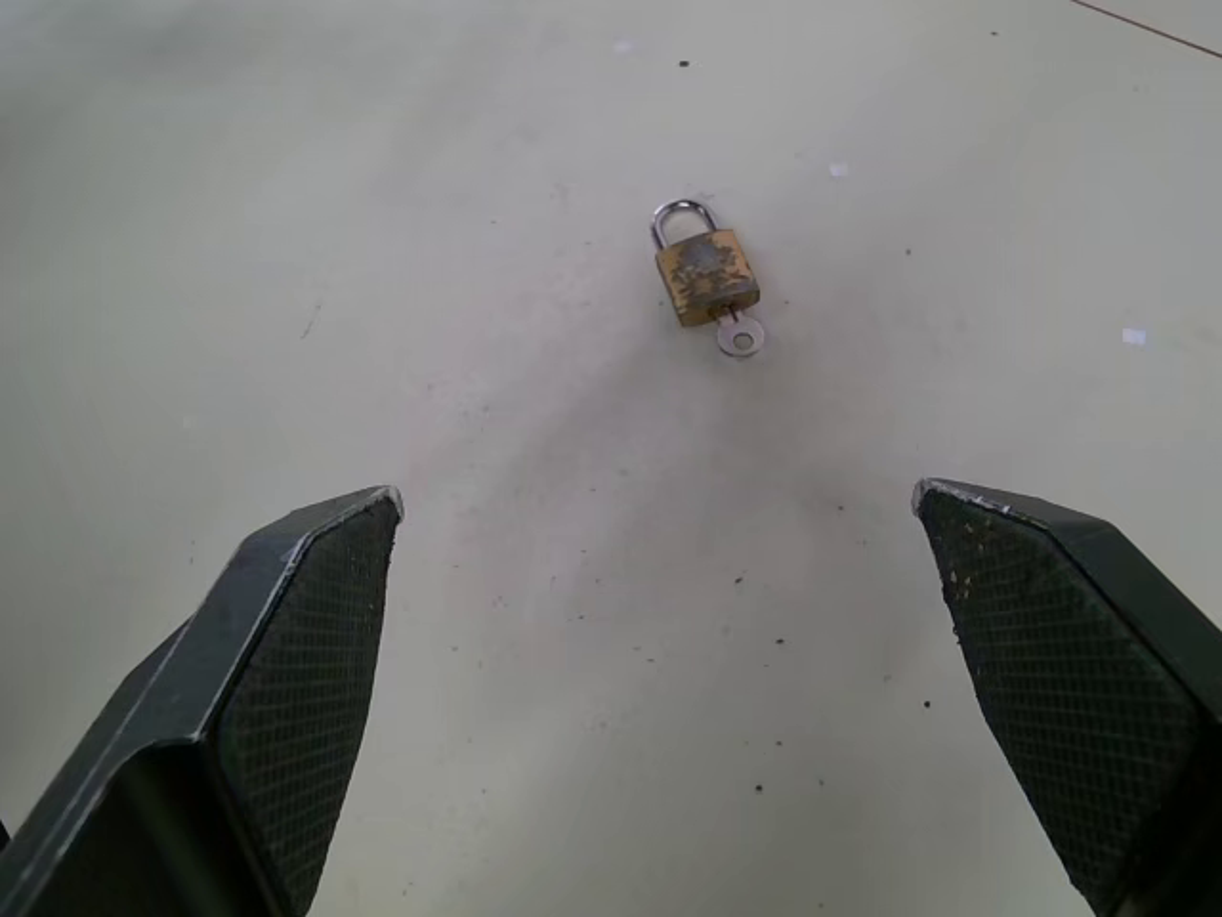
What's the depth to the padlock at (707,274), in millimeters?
201 mm
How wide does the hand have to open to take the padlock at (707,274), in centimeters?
2.2 cm
